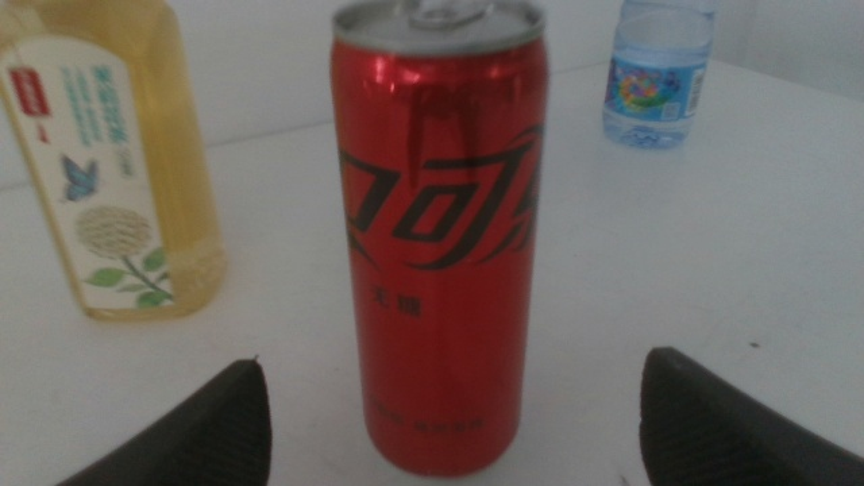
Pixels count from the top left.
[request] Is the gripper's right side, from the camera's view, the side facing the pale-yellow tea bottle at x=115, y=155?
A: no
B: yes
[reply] A
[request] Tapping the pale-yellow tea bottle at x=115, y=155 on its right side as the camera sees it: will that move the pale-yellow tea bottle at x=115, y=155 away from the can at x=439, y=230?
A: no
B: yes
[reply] B
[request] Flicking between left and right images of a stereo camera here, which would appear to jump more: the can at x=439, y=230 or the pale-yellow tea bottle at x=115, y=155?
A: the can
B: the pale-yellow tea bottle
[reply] A
